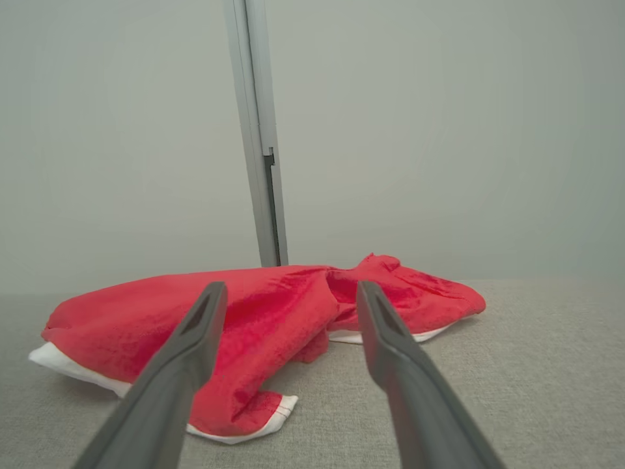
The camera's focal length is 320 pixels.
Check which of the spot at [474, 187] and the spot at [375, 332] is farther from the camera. spot at [474, 187]
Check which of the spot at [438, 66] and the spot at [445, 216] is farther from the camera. spot at [445, 216]
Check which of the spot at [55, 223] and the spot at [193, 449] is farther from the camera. spot at [55, 223]
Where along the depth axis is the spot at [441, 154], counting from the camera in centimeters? 62.7
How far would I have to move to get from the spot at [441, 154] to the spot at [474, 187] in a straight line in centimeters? 9.4
